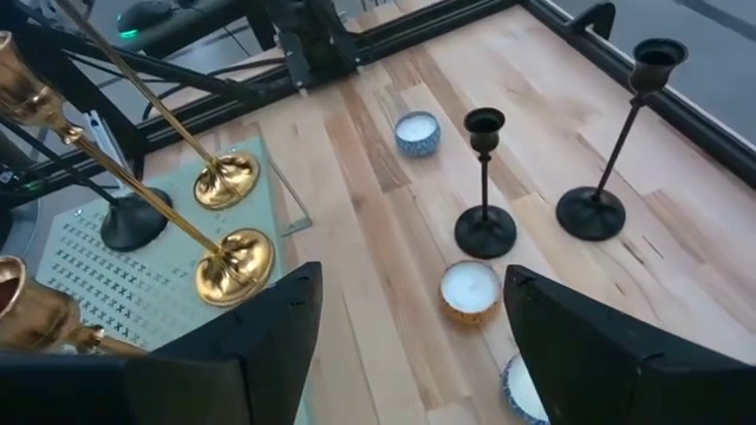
If you kept only the pixel columns with index above width / 2, would the part of the gold holder seen at 234,267 still be visible? -> no
If this photo were placed immediately to the right of another photo, would the gold holder seen at 234,267 be closer to the join than to this photo's outer edge? -> yes
